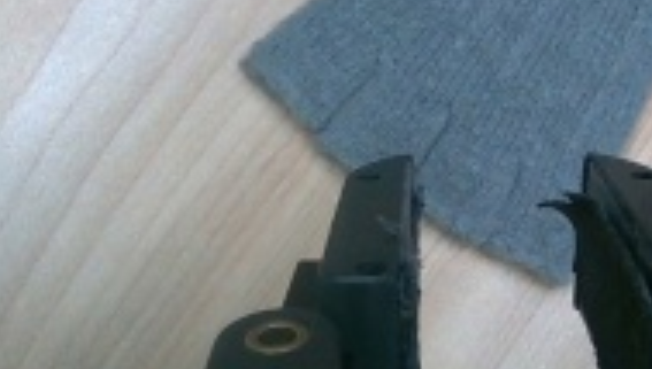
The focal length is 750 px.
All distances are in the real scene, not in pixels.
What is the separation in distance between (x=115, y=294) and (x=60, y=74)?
0.174 feet

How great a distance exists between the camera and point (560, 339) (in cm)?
18.0

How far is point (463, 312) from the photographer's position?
18.0 cm

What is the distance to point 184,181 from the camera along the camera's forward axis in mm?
183

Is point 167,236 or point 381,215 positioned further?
point 167,236

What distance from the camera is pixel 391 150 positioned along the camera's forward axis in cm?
18.3

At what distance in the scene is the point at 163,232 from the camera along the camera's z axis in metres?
0.18

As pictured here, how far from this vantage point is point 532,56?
0.621ft

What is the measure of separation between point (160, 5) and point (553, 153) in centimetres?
10.3

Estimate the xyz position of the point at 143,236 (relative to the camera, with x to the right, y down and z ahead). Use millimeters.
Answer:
(-41, 12, 180)

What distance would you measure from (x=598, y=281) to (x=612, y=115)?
0.11 meters

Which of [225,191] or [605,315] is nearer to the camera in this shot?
[605,315]

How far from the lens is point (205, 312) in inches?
6.96

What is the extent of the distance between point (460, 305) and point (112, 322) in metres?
0.08

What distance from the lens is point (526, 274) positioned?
18.3 cm

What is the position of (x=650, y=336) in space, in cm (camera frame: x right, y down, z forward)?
(3.5, 1.6, 7.5)

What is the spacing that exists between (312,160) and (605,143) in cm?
7.6

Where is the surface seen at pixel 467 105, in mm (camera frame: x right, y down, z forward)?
(36, -20, 186)

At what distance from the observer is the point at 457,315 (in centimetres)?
18.0
